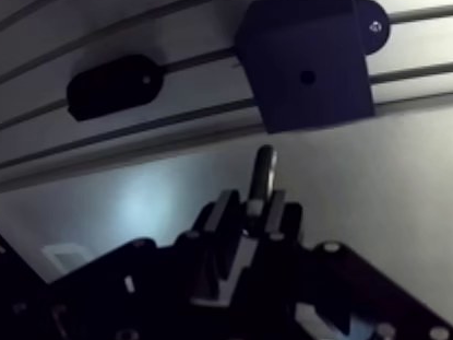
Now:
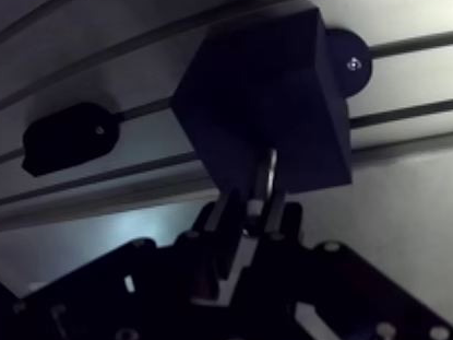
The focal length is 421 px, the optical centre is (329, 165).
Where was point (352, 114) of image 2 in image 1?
[371, 71]
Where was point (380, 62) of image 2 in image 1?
[396, 27]
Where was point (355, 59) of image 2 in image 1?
[376, 22]
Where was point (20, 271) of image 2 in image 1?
[35, 231]
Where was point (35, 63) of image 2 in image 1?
[91, 17]
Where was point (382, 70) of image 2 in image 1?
[397, 34]
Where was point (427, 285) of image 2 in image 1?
[427, 242]
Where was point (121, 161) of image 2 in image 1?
[160, 111]
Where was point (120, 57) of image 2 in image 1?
[175, 13]
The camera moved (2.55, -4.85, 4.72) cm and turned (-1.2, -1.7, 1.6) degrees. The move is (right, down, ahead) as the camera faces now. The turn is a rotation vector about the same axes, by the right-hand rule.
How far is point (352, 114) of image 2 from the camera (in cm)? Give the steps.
Match in image 1: (371, 71)
Lens distortion: small
Without the rotation = (371, 71) rotated by (1.2, 1.7, -1.6) degrees = (381, 60)
Shift in y = 60 − 114 = -54 px
Pixels from centre = 60 − 165 = -105 px
Depth = (focal length × move down − pixels from centre × move ahead) / shift = (421 × (-4.85) − (-105) × 4.72) / (-54) = (-2041.85 − (-495.6)) / (-54) = -1546.25 / (-54) = 28.6 cm
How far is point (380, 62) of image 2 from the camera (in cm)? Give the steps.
Match in image 1: (396, 27)
Lens distortion: too large to triangulate
Depth ≈ 25.3 cm
